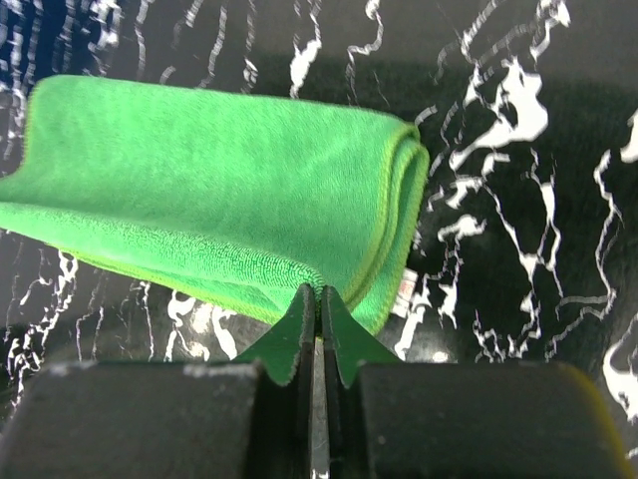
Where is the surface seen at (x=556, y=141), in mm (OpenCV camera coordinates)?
(110, -48, 183)

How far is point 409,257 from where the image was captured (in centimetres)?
21.1

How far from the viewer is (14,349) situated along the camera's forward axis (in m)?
0.36

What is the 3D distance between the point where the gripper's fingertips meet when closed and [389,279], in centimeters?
6.7

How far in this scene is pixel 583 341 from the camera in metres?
0.18

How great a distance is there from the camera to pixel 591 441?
0.03 metres

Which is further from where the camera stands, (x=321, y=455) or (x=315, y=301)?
(x=321, y=455)

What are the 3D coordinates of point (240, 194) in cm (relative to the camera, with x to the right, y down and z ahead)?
(-5.0, -3.0, 23.8)

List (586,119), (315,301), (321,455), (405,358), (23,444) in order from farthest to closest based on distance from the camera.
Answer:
(321,455)
(405,358)
(586,119)
(315,301)
(23,444)

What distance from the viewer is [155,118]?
25.9 cm

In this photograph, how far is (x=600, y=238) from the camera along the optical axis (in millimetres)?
176

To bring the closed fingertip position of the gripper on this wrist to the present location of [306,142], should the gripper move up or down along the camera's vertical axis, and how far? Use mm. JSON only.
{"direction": "up", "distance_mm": 76}

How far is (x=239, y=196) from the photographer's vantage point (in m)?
0.24

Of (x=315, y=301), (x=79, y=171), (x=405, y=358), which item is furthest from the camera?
(x=79, y=171)

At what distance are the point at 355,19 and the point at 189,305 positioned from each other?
0.21 metres

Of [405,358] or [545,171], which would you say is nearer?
[545,171]

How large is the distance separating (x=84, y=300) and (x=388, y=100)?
285 mm

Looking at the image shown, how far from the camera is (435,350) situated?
8.11 inches

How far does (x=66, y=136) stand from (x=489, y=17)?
0.956 feet

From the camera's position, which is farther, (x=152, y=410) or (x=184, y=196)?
(x=184, y=196)

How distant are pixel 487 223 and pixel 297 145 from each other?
0.11 metres

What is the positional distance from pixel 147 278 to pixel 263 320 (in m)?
0.10

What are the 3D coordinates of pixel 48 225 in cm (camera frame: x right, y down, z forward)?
(-15.2, -1.0, 21.4)

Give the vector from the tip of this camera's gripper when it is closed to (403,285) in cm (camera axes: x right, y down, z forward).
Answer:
(4.5, 0.3, 6.3)

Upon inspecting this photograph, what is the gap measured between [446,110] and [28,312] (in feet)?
1.27

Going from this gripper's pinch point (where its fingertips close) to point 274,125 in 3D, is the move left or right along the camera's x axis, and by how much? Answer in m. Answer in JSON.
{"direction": "left", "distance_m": 0.026}

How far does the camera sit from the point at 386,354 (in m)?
0.09
